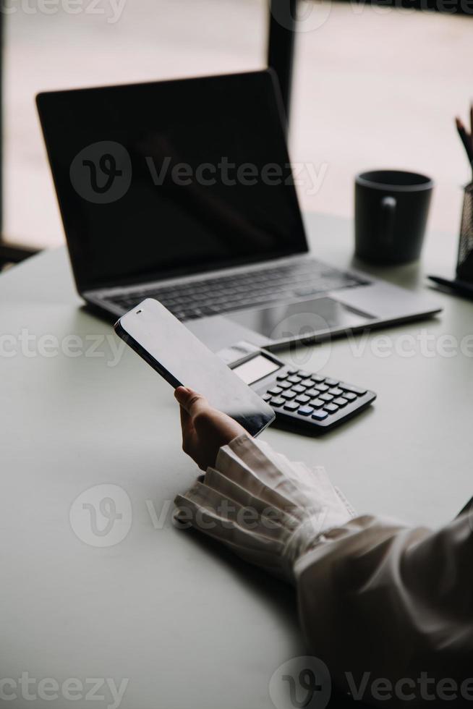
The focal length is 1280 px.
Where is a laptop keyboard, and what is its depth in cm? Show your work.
Position in the image: (243, 289)
Endpoints: (111, 302), (369, 282)
Apparent span = √((369 - 111)² + (302 - 282)²) = 259 px
Physical span ≈ 24.5 cm
Depth = focal length · physical span / apparent span = 1280 · 24.5 / 259 = 121.1 cm
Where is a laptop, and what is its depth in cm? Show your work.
Position in the image: (199, 214)
Endpoints: (40, 95), (364, 327)
Apparent span = √((364 - 40)² + (327 - 95)²) = 398 px
Physical span ≈ 37.7 cm
Depth = focal length · physical span / apparent span = 1280 · 37.7 / 398 = 121.2 cm
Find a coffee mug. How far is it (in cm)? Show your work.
Position in the image: (390, 215)
Endpoints: (383, 262), (398, 170)
Apparent span = √((398 - 383)² + (262 - 170)²) = 93 px
Physical span ≈ 9.5 cm
Depth = focal length · physical span / apparent span = 1280 · 9.5 / 93 = 130.8 cm
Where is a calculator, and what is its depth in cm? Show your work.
Position in the image: (296, 391)
Endpoints: (217, 353), (354, 415)
Apparent span = √((354 - 217)² + (415 - 353)²) = 150 px
Physical span ≈ 11.9 cm
Depth = focal length · physical span / apparent span = 1280 · 11.9 / 150 = 101.5 cm
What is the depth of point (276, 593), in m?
0.834
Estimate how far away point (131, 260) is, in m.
1.200
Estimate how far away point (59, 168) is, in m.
1.166
